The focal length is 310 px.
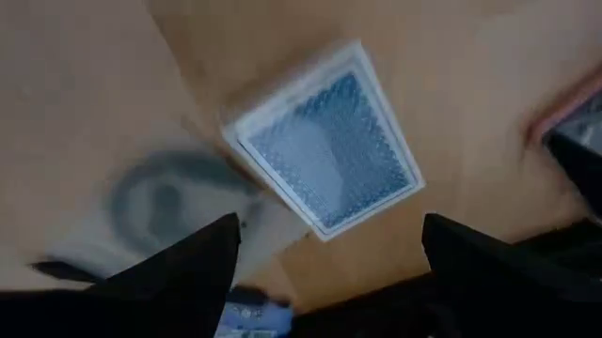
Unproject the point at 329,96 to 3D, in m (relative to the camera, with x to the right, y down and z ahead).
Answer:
(0.013, -0.035, 0.144)

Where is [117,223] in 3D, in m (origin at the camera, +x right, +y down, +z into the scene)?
(-0.104, 0.030, 0.171)

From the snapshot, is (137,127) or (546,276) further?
(137,127)

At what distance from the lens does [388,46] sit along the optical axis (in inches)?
5.46

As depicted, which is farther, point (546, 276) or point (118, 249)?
point (118, 249)

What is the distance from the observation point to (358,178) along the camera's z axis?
0.576 feet

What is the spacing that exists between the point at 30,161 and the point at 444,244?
0.178 metres

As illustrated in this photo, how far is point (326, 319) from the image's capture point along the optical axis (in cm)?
25.9

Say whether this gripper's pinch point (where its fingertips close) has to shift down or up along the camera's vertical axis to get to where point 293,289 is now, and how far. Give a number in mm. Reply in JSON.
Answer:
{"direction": "down", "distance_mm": 75}

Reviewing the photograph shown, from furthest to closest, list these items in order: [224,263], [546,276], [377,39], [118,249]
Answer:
[118,249] → [377,39] → [224,263] → [546,276]

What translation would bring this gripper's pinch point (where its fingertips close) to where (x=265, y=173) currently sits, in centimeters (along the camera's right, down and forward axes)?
(-3.0, -1.7, 5.3)

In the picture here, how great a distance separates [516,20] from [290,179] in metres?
0.134

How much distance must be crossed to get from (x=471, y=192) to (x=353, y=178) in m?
0.094

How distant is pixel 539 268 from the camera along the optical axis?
6.5cm

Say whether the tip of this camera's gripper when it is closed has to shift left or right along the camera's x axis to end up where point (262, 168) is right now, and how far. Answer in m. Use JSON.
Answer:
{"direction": "left", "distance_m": 0.031}

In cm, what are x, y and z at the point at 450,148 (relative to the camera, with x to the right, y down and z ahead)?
(8.8, -1.3, 18.2)

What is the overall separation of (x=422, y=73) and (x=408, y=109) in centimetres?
1.9

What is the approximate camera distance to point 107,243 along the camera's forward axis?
0.585ft

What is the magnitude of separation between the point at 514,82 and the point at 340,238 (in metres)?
0.139

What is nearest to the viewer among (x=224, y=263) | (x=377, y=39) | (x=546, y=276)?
(x=546, y=276)

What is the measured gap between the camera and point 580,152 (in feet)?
0.620

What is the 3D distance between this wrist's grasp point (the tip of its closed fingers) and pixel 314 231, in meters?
0.091

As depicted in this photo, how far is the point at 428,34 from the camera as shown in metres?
0.139

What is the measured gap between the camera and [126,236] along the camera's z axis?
6.98 inches

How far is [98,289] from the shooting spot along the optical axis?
0.147 ft
